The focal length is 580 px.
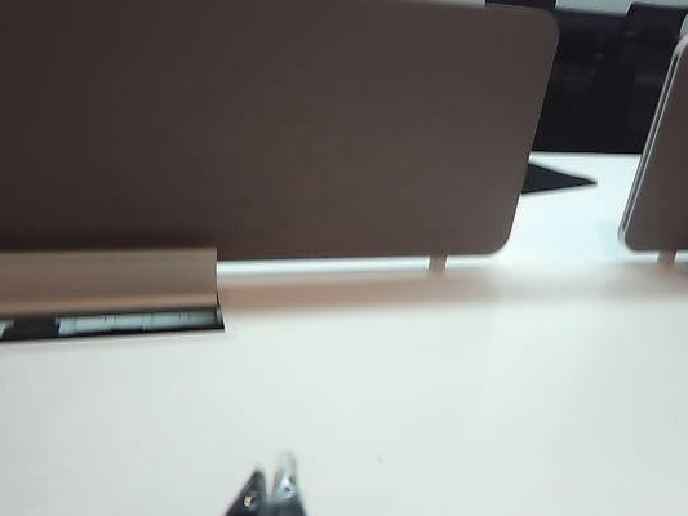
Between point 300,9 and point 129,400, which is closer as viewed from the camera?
point 129,400

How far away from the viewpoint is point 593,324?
738 millimetres

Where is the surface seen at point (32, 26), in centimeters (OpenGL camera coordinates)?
(-30.4, 22.7, -56.8)

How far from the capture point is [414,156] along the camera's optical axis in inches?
29.58

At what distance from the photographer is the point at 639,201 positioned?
0.898 meters

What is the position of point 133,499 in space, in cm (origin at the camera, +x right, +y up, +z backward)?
(-14.9, -17.2, -41.3)

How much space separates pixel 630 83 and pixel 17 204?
270.4cm

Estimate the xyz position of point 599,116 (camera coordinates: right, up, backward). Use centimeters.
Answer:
(114.6, 63.5, -268.3)

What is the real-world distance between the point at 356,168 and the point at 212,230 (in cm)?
19.5

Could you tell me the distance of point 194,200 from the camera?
0.691 m

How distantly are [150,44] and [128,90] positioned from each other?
54mm

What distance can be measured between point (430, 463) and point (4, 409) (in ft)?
1.167

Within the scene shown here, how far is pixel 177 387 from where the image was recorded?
534mm

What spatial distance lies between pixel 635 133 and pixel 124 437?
287.3cm

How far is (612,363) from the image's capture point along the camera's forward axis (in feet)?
2.159

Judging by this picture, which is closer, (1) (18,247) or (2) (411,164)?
(1) (18,247)

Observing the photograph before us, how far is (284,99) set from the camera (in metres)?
0.671

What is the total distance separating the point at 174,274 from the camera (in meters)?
0.689

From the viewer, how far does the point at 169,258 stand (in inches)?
26.83

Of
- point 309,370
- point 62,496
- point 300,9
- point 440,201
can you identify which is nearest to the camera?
point 62,496

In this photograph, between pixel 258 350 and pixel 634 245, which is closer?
pixel 258 350

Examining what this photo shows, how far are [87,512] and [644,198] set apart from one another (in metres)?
0.842

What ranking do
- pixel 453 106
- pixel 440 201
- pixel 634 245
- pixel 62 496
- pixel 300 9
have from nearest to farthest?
pixel 62 496
pixel 300 9
pixel 453 106
pixel 440 201
pixel 634 245
